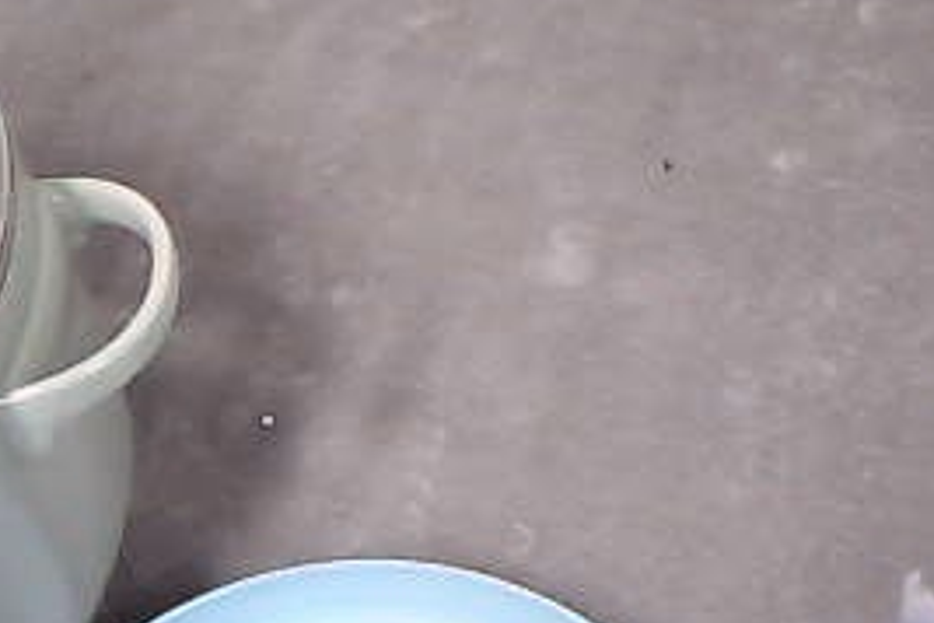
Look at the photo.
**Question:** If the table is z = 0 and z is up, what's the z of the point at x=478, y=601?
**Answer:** 2.1 cm

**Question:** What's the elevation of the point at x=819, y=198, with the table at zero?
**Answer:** 0.0 cm

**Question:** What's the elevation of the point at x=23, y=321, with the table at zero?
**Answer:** 12.3 cm

